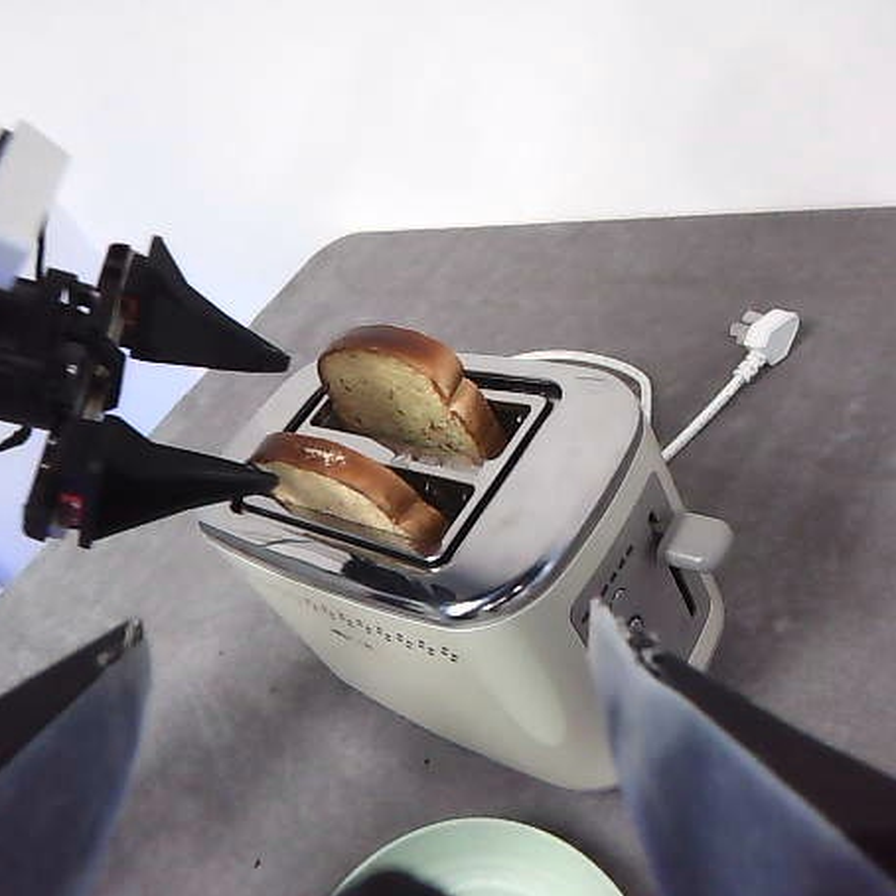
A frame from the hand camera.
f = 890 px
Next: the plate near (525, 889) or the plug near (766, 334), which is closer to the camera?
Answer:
The plate.
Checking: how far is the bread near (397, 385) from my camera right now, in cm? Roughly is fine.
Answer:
The bread near (397, 385) sits about 46 cm away.
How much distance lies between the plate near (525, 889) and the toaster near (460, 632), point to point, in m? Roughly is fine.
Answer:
0.16 m
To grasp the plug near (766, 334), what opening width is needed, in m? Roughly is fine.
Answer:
About 0.04 m across.
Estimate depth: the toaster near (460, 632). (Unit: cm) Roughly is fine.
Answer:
The toaster near (460, 632) sits about 38 cm away.
